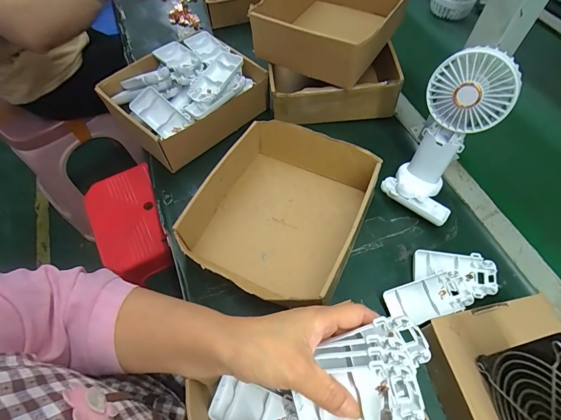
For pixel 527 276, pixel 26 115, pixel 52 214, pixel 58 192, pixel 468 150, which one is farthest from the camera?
pixel 52 214

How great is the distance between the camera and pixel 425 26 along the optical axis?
675 mm

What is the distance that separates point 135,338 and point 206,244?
0.162 m

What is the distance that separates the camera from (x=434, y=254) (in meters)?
0.403

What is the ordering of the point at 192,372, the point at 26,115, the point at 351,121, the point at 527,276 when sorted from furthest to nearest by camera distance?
the point at 26,115 → the point at 351,121 → the point at 527,276 → the point at 192,372

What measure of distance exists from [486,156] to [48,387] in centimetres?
57.9

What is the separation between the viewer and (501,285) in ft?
1.286

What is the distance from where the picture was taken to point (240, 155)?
0.451m

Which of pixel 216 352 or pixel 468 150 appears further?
pixel 468 150

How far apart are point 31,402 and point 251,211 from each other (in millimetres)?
303

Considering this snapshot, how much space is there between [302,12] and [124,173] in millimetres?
574

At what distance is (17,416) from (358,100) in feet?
1.635

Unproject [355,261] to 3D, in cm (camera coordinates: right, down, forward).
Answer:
(9.7, 6.7, 41.6)

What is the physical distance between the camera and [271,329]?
25.5cm

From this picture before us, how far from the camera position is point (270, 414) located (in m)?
0.309

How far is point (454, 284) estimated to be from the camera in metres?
0.383

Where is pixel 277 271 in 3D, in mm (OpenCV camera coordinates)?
(-4, 77, 405)

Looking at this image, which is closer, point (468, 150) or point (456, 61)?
point (456, 61)

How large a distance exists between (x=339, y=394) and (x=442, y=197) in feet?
1.064

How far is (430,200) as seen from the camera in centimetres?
45.0

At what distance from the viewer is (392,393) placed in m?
0.242

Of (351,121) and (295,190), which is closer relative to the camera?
(295,190)

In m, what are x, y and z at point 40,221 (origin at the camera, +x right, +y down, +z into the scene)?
(-1.022, 0.047, 1.373)
